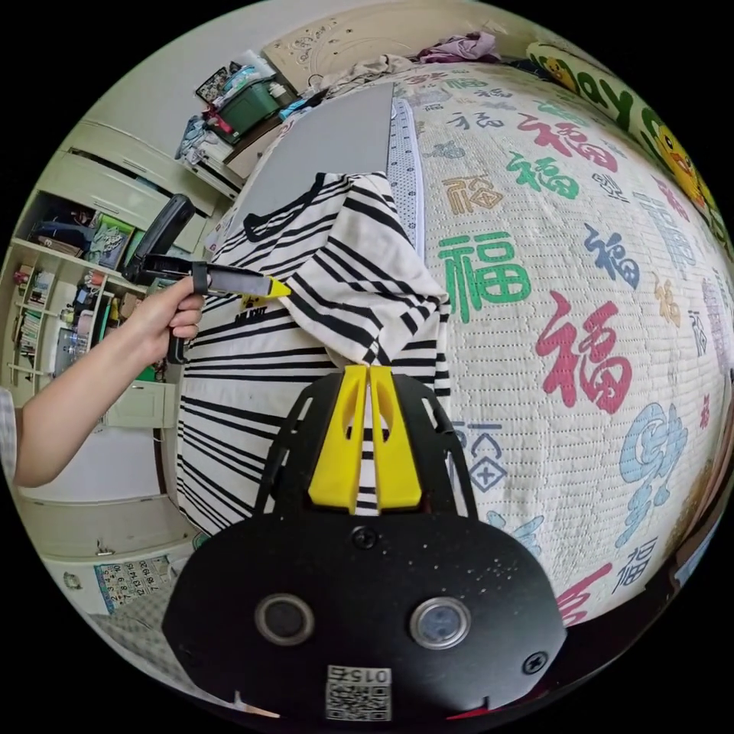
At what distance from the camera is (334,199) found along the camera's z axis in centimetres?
29.9

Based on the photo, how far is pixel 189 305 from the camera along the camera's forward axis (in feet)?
0.638

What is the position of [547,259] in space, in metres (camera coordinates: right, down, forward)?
(0.207, -0.134, 0.177)

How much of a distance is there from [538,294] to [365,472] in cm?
27.2

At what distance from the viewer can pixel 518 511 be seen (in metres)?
0.167

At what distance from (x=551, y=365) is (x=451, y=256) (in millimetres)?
169

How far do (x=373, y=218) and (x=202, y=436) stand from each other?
1.674ft

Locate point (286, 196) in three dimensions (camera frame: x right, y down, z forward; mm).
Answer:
(-190, -403, 370)

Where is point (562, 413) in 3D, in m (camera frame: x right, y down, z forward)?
(0.193, 0.038, 0.162)

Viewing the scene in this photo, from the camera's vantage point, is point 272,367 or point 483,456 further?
point 272,367

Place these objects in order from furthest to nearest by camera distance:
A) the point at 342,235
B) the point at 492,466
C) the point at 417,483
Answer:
the point at 342,235 > the point at 492,466 > the point at 417,483

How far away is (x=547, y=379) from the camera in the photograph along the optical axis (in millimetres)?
173

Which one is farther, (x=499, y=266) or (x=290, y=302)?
(x=290, y=302)

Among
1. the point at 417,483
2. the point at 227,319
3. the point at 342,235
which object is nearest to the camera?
the point at 417,483

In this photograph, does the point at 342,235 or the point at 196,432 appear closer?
the point at 342,235

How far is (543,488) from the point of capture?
161 mm

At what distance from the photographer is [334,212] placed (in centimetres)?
29.3

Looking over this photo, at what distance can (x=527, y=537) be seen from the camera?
15.6 cm

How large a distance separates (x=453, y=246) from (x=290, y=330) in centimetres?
24.6

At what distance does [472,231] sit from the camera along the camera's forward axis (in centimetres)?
21.9

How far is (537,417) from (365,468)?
7.34 inches

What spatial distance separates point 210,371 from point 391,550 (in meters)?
0.476

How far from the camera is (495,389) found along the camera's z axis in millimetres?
196
